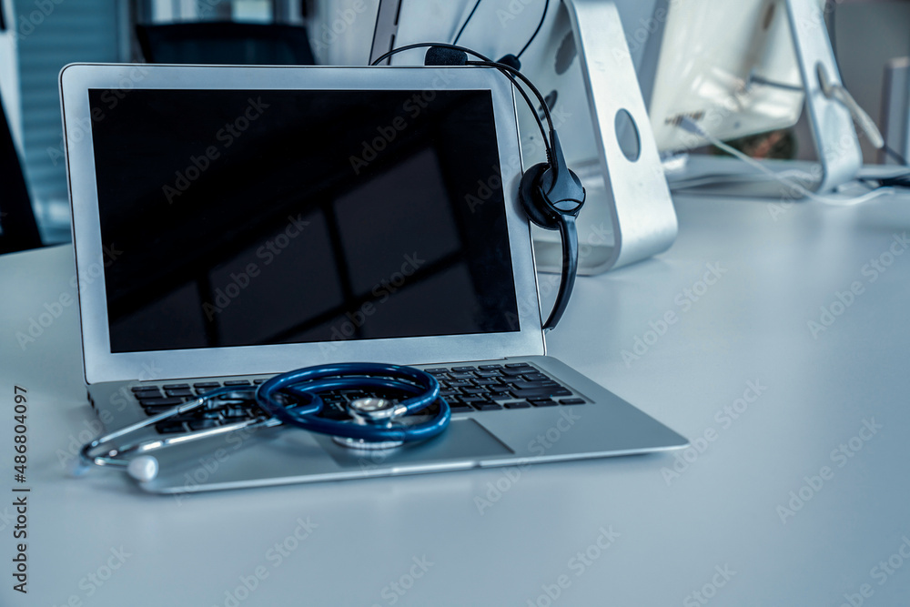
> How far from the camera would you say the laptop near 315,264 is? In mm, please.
about 870 millimetres
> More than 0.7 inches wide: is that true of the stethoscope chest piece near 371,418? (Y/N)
Y
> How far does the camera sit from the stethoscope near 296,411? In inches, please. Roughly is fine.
about 28 inches
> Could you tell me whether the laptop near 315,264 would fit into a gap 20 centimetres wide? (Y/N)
N
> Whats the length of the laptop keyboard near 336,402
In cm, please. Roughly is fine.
about 28 centimetres
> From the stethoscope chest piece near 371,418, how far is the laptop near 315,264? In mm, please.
about 197 millimetres
